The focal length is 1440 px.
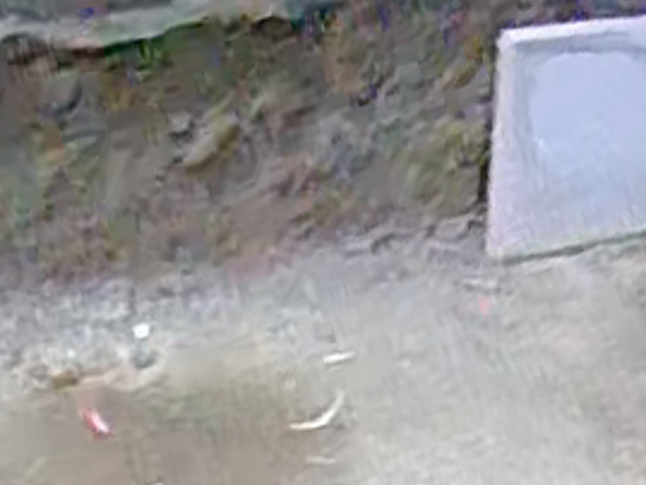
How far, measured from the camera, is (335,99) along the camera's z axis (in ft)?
4.13

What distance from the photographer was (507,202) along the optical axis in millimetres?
1345

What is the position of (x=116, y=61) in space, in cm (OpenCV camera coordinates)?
(-16.4, -14.4, 115.0)

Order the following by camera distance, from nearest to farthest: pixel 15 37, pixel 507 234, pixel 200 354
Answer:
pixel 15 37 < pixel 200 354 < pixel 507 234

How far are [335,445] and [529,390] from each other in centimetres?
17.7

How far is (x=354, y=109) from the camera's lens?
1.27 m

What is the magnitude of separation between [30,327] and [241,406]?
208 millimetres

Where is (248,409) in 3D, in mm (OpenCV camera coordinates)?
(-59, 133, 1143)

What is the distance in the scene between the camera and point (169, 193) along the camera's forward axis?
1.23 m

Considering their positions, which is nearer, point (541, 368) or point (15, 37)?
point (15, 37)

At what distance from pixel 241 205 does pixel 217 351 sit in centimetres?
16.1

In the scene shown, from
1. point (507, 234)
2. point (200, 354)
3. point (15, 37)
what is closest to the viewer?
point (15, 37)

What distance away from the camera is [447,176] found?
1365 millimetres

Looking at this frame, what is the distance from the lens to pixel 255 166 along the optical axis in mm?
1262

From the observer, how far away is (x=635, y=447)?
45.00 inches

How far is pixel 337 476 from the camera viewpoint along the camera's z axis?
1.12 meters

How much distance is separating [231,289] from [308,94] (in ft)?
0.65

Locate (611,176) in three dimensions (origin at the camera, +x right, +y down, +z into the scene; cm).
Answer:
(27.8, -6.4, 138.3)

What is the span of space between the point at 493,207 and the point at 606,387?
21.2 cm

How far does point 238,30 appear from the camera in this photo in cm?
114.6

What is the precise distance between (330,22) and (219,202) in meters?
0.20

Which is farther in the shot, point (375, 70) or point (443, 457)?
point (375, 70)

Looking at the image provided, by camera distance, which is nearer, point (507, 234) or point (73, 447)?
point (73, 447)
